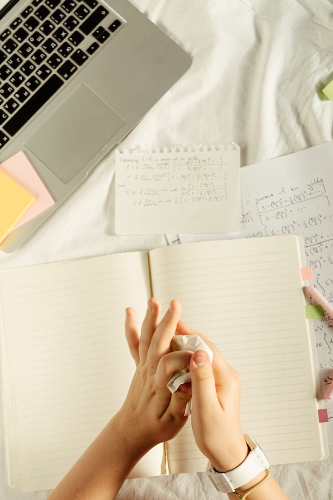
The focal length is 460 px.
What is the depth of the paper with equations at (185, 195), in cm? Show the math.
Edges: (114, 189), (240, 189)
Actual size ≈ 17.6 cm
Apparent size = 240 - 114 = 126 px
Distance from the camera = focal length · actual size / apparent size = 460 · 17.6 / 126 = 64.3 cm
